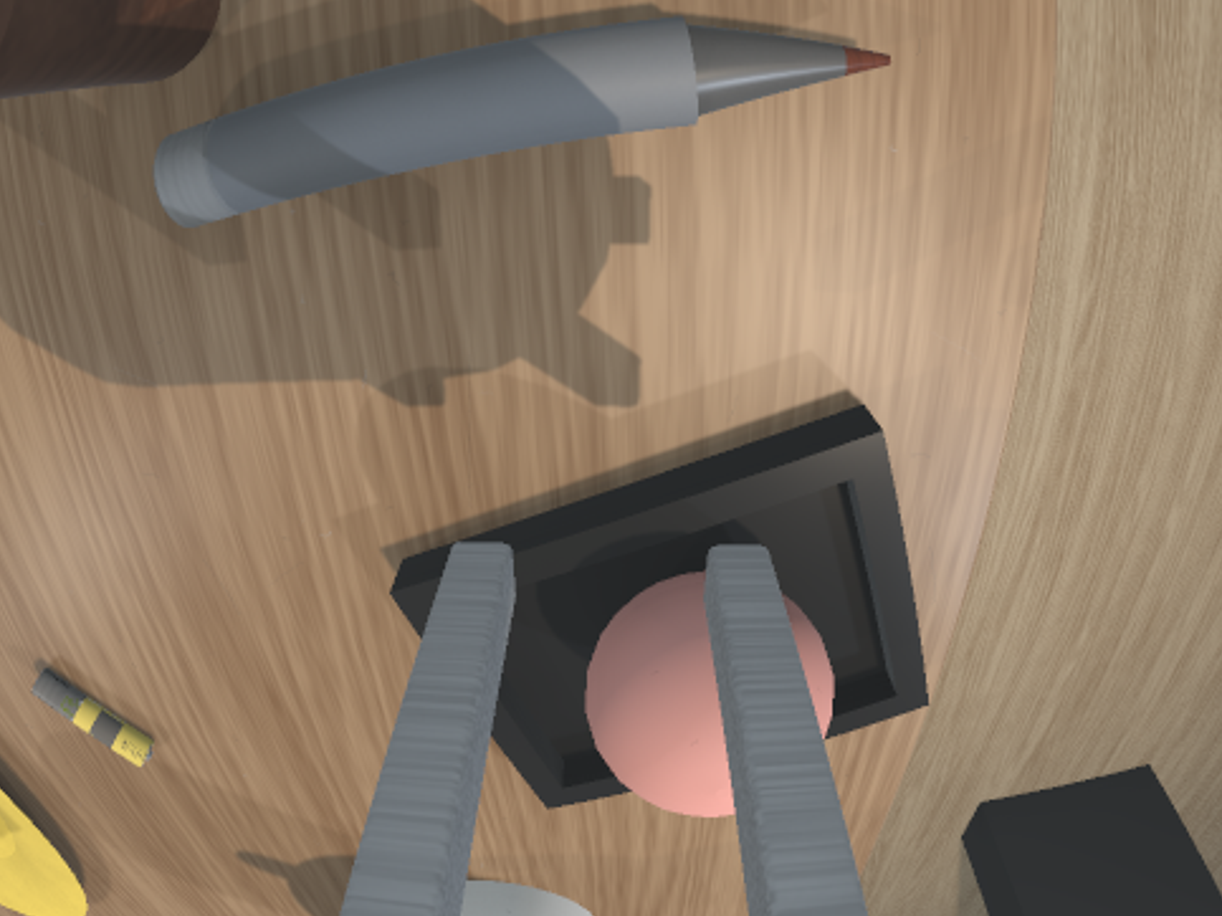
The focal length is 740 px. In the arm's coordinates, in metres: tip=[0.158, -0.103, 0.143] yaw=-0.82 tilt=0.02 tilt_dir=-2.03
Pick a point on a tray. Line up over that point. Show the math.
Tray: pixel (671, 507)
Where the gripper would land: (609, 434)
Gap right in the image ≈ 0.012 m
Gap up in the image ≈ -0.009 m
Image right, in the arm's axes = (cos(yaw), sin(yaw)) = (cos(-0.82), sin(-0.82)) = (0.682, -0.731)
Image up, in the arm's axes = (-sin(yaw), cos(yaw)) = (0.731, 0.682)
Move = gap right * image right + gap up * image up = 0.012 * (0.682, -0.731) + (-0.009) * (0.731, 0.682) = (0.002, -0.015) m
Target = tip + move = (0.158, -0.103) + (0.002, -0.015) = (0.160, -0.118) m
Length of the move = sqrt(0.002^2 + (-0.015)^2) = 0.015 m
Already lined up (within 0.02 m)? 0.015 < 0.02, so yes
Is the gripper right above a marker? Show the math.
Marker: pixel (481, 107)
Where the gripper would land: (609, 434)
Gap right in the image ≈ -0.020 m
Gap up in the image ≈ 0.064 m
Image right, in the arm's axes = (cos(yaw), sin(yaw)) = (cos(-0.82), sin(-0.82)) = (0.682, -0.731)
Image up, in the arm's axes = (-sin(yaw), cos(yaw)) = (0.731, 0.682)
Move = gap right * image right + gap up * image up = -0.020 * (0.682, -0.731) + 0.064 * (0.731, 0.682) = (0.033, 0.058) m
Target = tip + move = (0.158, -0.103) + (0.033, 0.058) = (0.191, -0.045) m
Length of the move = sqrt(0.033^2 + 0.058^2) = 0.067 m
Lined up (within 0.02 m)? 0.067 >= 0.02, so no
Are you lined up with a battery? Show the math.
Battery: pixel (92, 717)
Where the gripper would land: (609, 434)
Gap right in the image ≈ -0.162 m
Gap up in the image ≈ -0.095 m
Image right, in the arm's axes = (cos(yaw), sin(yaw)) = (cos(-0.82), sin(-0.82)) = (0.682, -0.731)
Image up, in the arm's axes = (-sin(yaw), cos(yaw)) = (0.731, 0.682)
Move = gap right * image right + gap up * image up = -0.162 * (0.682, -0.731) + (-0.095) * (0.731, 0.682) = (-0.180, 0.054) m
Target = tip + move = (0.158, -0.103) + (-0.180, 0.054) = (-0.022, -0.049) m
Length of the move = sqrt((-0.180)^2 + 0.054^2) = 0.188 m
Lined up (within 0.02 m)? 0.188 >= 0.02, so no
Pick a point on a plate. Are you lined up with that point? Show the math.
Plate: pixel (1, 856)
Where the gripper would land: (609, 434)
Gap right in the image ≈ -0.321 m
Gap up in the image ≈ -0.246 m
Image right, in the arm's axes = (cos(yaw), sin(yaw)) = (cos(-0.82), sin(-0.82)) = (0.682, -0.731)
Image up, in the arm's axes = (-sin(yaw), cos(yaw)) = (0.731, 0.682)
Move = gap right * image right + gap up * image up = -0.321 * (0.682, -0.731) + (-0.246) * (0.731, 0.682) = (-0.399, 0.067) m
Target = tip + move = (0.158, -0.103) + (-0.399, 0.067) = (-0.241, -0.036) m
Length of the move = sqrt((-0.399)^2 + 0.067^2) = 0.405 m
Lined up (within 0.02 m)? 0.405 >= 0.02, so no
